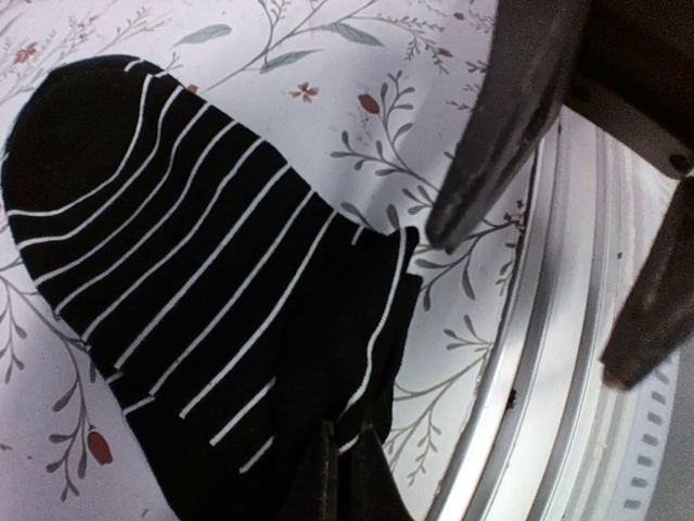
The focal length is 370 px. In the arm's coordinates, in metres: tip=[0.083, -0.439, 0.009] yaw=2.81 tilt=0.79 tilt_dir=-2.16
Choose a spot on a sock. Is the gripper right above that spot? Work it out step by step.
Sock: at (244, 314)
Going straight down, the gripper lands at: (339, 438)
Offset right in the picture ≈ -0.028 m
Offset up in the picture ≈ 0.036 m
Picture right, in the arm's axes = (cos(yaw), sin(yaw)) = (cos(2.81), sin(2.81)) = (-0.946, 0.326)
Picture up, in the arm's axes = (-sin(yaw), cos(yaw)) = (-0.326, -0.946)
Move = offset right · picture right + offset up · picture up = -0.028 · (-0.946, 0.326) + 0.036 · (-0.326, -0.946) = (0.015, -0.043) m
Target = tip + move = (0.083, -0.439) + (0.015, -0.043) = (0.098, -0.482) m
Distance to move = √(0.015² + (-0.043)²) = 0.046 m
Lined up (within 0.02 m)? 0.046 ≥ 0.02, so no
